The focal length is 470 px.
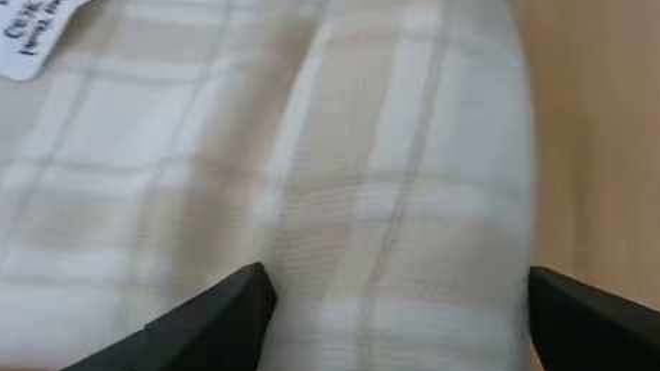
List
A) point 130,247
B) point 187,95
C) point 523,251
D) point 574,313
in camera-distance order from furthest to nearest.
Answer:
1. point 187,95
2. point 130,247
3. point 523,251
4. point 574,313

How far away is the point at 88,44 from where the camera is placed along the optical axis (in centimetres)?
17.3

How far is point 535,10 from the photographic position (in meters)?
0.197

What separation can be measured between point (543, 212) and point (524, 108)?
4.3 cm

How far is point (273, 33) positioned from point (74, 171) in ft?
0.271

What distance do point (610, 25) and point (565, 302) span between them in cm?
16.0

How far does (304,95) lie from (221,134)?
37 mm

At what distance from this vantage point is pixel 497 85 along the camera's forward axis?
124 mm

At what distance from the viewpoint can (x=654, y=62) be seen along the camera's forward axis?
0.187m

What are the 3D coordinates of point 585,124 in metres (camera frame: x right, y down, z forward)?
(0.095, -0.022, 0.170)

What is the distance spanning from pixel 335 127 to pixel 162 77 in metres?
0.080

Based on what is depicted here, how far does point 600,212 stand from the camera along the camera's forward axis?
6.03 inches

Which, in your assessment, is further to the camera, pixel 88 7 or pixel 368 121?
pixel 88 7

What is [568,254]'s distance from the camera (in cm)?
14.5

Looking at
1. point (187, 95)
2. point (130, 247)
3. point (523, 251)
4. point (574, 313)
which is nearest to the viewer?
point (574, 313)

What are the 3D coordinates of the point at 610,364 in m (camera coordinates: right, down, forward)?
(0.046, 0.029, 0.073)

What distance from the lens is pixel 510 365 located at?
0.306ft

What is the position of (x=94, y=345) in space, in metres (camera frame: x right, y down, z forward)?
(-0.063, 0.043, 0.124)

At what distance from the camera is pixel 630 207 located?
0.155 m

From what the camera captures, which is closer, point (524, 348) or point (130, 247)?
point (524, 348)

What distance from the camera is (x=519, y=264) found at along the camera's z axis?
0.102m

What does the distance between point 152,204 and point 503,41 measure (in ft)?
0.369

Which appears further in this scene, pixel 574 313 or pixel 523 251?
pixel 523 251
